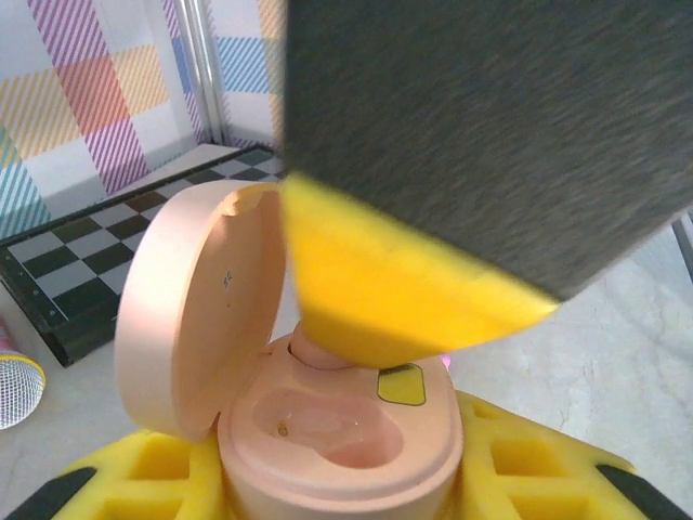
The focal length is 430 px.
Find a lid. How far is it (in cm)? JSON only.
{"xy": [206, 276], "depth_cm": 6.2}
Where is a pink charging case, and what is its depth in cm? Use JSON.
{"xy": [326, 439], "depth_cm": 6.4}
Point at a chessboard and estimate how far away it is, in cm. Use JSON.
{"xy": [63, 270], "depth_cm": 38.7}
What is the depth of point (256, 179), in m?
0.532
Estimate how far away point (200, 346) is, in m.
0.063
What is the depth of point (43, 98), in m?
0.524
